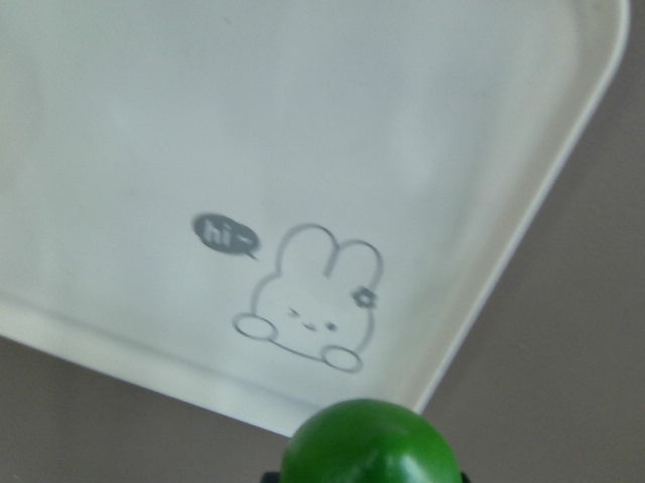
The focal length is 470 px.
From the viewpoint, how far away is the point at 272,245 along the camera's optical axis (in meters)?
0.20

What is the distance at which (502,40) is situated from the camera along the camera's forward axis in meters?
0.16

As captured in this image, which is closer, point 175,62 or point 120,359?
point 175,62

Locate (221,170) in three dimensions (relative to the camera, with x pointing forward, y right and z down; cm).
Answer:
(18.4, -4.1, -2.8)

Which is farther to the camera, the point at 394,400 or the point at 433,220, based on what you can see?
the point at 394,400

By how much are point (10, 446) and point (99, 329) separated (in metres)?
0.10

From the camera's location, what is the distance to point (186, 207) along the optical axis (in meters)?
0.19

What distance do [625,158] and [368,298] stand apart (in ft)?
0.36

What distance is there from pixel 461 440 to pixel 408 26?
7.40 inches

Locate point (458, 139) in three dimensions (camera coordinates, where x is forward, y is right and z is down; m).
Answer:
(0.172, 0.050, -0.037)

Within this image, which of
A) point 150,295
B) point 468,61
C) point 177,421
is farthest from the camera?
point 177,421

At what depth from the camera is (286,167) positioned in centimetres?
18.2

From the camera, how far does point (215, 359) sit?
0.725 ft

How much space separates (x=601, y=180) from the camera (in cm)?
17.3

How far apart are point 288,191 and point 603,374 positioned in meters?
0.16

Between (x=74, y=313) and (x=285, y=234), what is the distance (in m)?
0.11

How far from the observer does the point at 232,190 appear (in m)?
0.19

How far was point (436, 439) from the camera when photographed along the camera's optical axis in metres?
0.13

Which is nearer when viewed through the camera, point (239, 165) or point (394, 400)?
point (239, 165)

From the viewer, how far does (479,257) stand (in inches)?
7.43

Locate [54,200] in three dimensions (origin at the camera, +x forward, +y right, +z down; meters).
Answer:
(0.196, -0.113, -0.017)

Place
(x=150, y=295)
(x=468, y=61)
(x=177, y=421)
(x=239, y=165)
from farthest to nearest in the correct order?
1. (x=177, y=421)
2. (x=150, y=295)
3. (x=239, y=165)
4. (x=468, y=61)

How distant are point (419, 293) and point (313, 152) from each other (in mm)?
75
